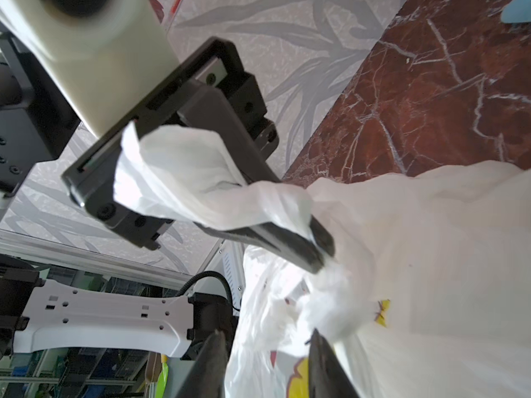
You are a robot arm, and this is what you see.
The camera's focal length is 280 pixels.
Is my end effector aligned on the twisted white handle near (219, 188) inside 22 millimeters?
nope
